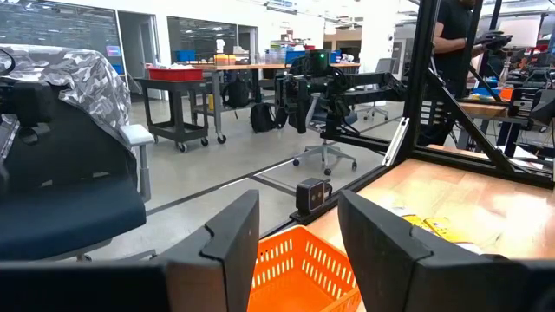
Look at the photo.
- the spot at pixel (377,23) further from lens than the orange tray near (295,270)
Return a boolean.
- true
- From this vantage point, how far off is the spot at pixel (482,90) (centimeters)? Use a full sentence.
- The spot at pixel (482,90) has a depth from the camera of 199.4 centimeters.
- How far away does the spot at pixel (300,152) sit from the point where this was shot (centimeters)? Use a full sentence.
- In this image, the depth of the spot at pixel (300,152) is roughly 335.5 centimeters.
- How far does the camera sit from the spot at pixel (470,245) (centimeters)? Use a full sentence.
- In camera coordinates, the spot at pixel (470,245) has a depth of 40.0 centimeters.
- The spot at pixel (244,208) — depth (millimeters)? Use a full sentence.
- The camera sees the spot at pixel (244,208) at a depth of 86 millimeters.
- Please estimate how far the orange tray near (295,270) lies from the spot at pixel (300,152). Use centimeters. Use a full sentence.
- The distance of the orange tray near (295,270) from the spot at pixel (300,152) is about 303.7 centimeters.
